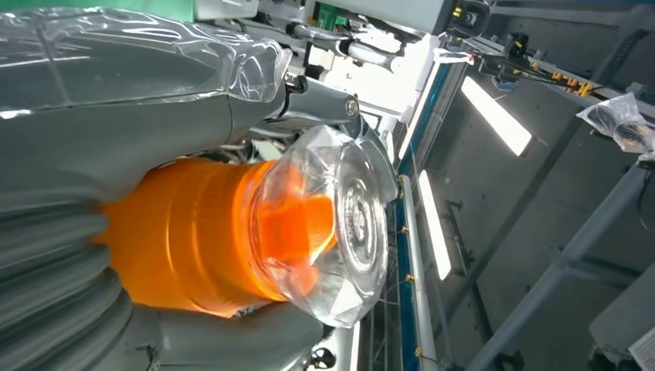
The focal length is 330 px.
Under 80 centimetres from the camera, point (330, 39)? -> no
